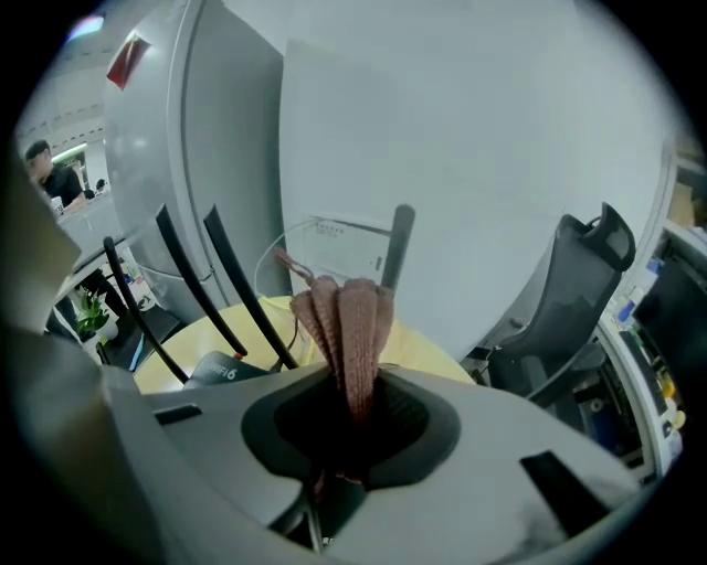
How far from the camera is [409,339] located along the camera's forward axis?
0.276m

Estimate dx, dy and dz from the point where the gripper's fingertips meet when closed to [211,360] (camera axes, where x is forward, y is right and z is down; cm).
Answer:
(5.2, -17.3, 5.0)

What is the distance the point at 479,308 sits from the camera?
52.2 cm

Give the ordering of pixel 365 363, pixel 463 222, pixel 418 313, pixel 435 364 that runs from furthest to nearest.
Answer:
pixel 418 313, pixel 463 222, pixel 435 364, pixel 365 363

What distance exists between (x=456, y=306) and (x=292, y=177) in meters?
0.717

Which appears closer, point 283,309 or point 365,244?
point 283,309

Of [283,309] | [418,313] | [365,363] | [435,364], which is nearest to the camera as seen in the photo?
[365,363]

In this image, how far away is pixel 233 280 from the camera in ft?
0.412

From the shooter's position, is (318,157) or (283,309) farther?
(318,157)

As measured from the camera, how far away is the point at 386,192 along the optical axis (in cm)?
42.0

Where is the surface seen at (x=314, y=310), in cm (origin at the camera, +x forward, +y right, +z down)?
(9.7, -2.4, 1.9)

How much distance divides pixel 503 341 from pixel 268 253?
108.9 cm

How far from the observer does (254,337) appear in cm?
25.4

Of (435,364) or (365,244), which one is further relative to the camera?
(365,244)

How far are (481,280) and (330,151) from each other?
60.5 centimetres

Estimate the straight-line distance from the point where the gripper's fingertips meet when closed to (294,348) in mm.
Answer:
173

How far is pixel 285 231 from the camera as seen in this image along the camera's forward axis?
1.933 ft

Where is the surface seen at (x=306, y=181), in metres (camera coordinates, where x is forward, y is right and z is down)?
(0.462, -0.148, -0.302)

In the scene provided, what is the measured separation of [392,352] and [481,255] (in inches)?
16.10

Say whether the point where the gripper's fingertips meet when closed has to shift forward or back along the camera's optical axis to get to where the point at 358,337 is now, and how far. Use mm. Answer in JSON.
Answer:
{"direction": "back", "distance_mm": 20}

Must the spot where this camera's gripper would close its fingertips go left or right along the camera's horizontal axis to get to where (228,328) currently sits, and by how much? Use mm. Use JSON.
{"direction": "left", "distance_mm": 144}

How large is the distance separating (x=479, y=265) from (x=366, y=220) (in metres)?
0.380

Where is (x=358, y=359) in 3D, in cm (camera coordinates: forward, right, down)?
(8.5, 0.2, 4.4)

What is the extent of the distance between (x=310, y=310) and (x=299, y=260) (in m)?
0.583

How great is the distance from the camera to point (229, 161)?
0.370 metres

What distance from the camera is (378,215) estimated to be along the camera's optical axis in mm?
462

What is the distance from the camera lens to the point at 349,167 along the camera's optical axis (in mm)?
407
